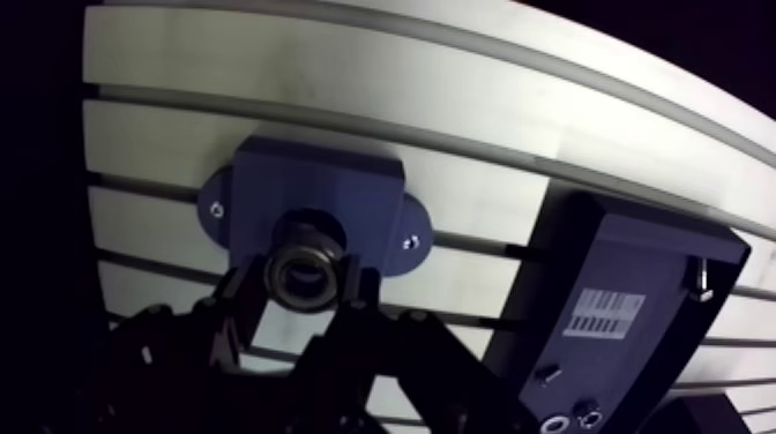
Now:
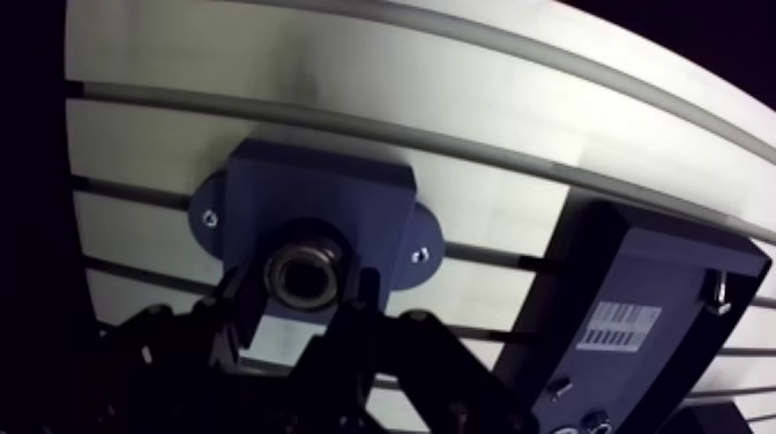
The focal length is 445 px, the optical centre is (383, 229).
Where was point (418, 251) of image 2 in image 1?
[409, 239]
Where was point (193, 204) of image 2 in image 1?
[201, 197]
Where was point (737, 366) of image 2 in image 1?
[727, 357]
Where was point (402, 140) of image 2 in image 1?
[394, 136]
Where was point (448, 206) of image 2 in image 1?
[437, 197]
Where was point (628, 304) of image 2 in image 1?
[612, 291]
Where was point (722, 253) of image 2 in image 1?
[701, 240]
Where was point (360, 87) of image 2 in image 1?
[355, 88]
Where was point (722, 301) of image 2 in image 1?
[704, 289]
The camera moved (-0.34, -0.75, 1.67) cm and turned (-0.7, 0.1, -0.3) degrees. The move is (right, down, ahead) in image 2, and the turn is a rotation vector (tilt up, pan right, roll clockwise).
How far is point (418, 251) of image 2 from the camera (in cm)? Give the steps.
Match in image 1: (409, 239)
Lens distortion: small
Corrected for the turn = (409, 239) rotated by (0.7, -0.1, 0.3) degrees = (408, 234)
Disparity in y = 234 - 251 = -17 px
Pixels from centre = 234 - 229 = 5 px
Depth = (focal length * move down - pixels from centre * move ahead) / disparity = (445 * (-0.75) - 5 * 1.67) / (-17) = (-333.75 - 8.35) / (-17) = -342.1 / (-17) = 20.1 cm
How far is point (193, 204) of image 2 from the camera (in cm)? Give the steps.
Match in image 1: (201, 197)
Lens distortion: too large to triangulate
Depth ≈ 18.7 cm
